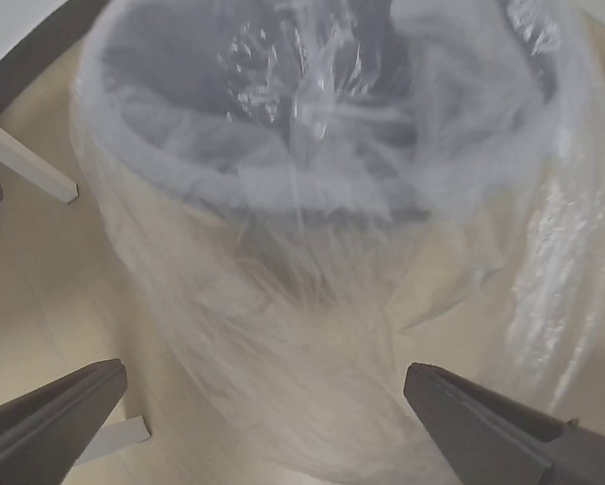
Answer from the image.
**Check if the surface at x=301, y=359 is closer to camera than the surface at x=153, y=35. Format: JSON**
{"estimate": false}

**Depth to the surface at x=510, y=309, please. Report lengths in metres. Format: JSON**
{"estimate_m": 0.279}

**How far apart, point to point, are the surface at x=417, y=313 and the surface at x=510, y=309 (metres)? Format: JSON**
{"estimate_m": 0.097}

